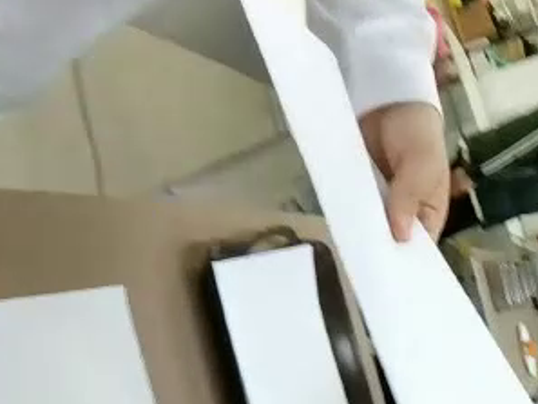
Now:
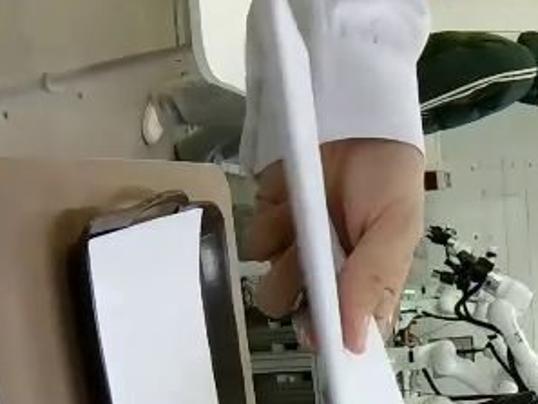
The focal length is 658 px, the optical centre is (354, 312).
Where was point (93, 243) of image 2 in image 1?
[216, 265]
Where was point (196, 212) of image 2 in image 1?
[307, 248]
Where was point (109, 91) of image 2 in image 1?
[231, 198]
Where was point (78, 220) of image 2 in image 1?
[202, 247]
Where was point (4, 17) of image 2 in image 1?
[121, 142]
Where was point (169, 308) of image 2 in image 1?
[292, 327]
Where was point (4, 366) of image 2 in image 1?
[150, 352]
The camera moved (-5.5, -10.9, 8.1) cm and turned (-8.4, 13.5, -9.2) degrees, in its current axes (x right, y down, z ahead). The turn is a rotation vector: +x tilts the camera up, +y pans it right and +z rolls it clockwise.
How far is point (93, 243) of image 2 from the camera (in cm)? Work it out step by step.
Same point in image 1: (216, 265)
Lens distortion: too large to triangulate
Estimated depth ≈ 47.1 cm
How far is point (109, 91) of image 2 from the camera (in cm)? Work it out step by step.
Same point in image 1: (231, 198)
Lens distortion: too large to triangulate
Estimated depth ≈ 197.8 cm
